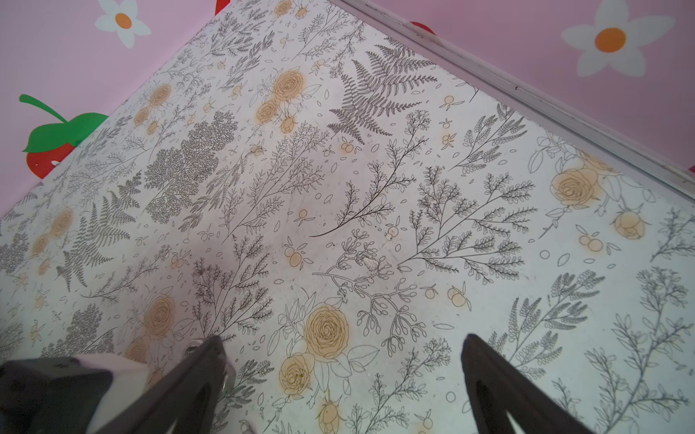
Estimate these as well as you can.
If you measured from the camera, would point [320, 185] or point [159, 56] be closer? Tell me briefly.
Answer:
The nearer one is point [320, 185].
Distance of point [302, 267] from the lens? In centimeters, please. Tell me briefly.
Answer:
22.9 centimeters from the camera.
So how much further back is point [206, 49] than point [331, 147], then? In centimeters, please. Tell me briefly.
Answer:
It's 11.8 centimeters farther away.
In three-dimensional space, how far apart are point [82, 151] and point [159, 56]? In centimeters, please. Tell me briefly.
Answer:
Around 18.9 centimeters, point to point.
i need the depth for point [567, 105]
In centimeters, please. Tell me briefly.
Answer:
Roughly 24.2 centimeters.
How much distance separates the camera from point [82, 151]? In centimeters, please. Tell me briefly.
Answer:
It's roughly 38.5 centimeters from the lens.
